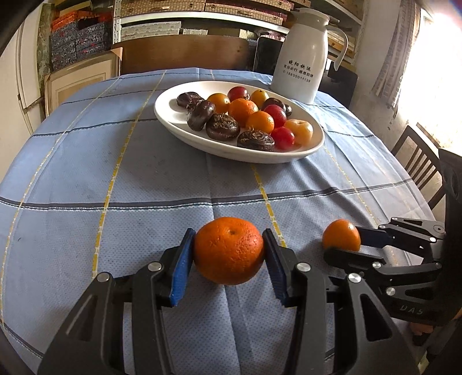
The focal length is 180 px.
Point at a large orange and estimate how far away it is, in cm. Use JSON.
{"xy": [228, 250], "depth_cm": 9.3}
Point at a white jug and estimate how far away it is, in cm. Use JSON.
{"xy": [300, 75], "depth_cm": 36.7}
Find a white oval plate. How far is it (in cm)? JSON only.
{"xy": [170, 114], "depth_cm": 23.4}
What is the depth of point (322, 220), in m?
0.17
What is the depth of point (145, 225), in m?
0.14
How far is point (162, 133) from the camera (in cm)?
22.4
